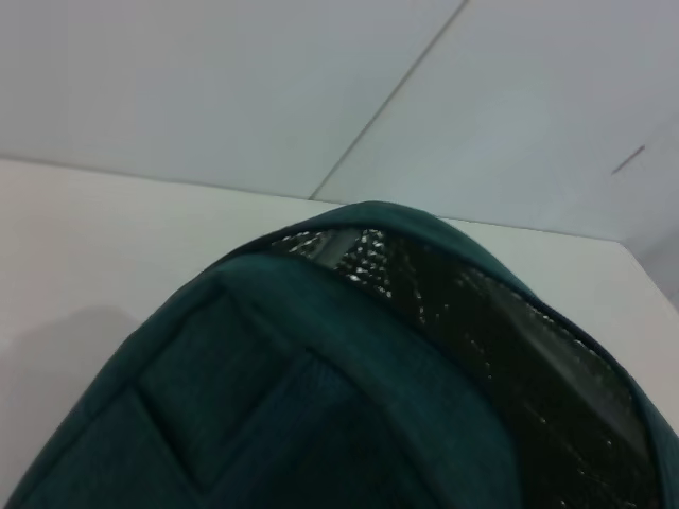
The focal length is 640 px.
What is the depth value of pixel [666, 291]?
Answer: 123.9 centimetres.
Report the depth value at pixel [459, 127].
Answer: 54.8 centimetres.
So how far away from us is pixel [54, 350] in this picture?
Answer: 32.7 centimetres.
